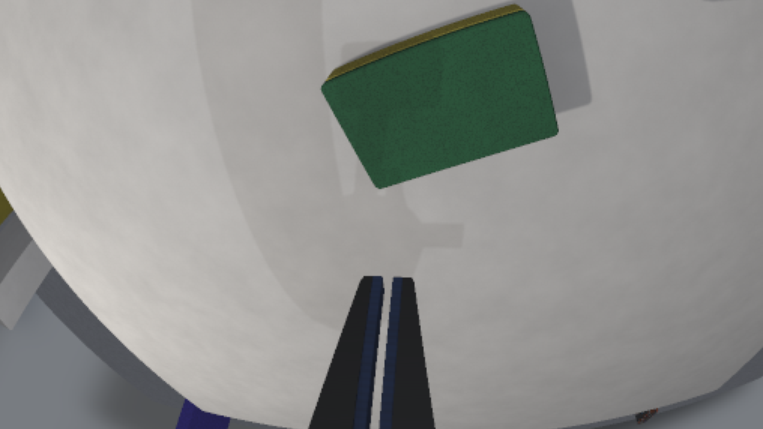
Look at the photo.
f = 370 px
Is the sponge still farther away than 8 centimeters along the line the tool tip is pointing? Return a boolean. True
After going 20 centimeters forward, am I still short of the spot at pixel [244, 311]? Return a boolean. False
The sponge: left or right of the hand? Right.
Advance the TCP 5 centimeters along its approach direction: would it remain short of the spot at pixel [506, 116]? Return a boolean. True
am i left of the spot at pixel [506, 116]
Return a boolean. True
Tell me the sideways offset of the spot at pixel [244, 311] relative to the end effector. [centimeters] Left 19 centimeters.
